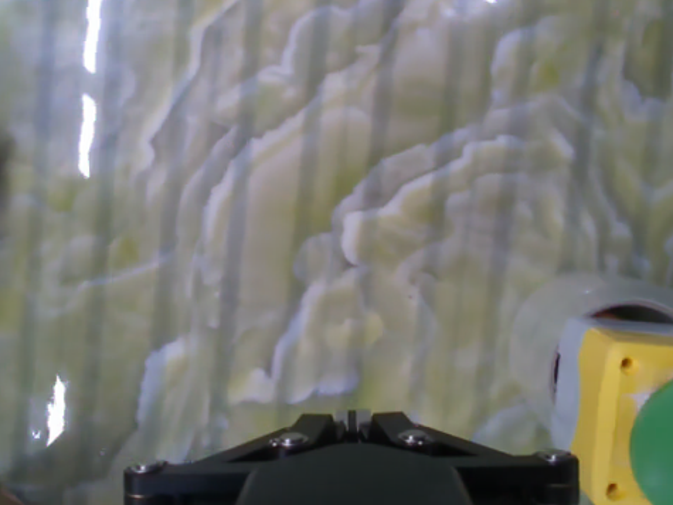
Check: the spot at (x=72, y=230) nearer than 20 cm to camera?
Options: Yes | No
No
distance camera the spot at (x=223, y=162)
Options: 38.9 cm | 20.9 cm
38.9 cm
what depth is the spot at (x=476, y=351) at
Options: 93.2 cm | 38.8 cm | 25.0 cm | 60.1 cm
38.8 cm
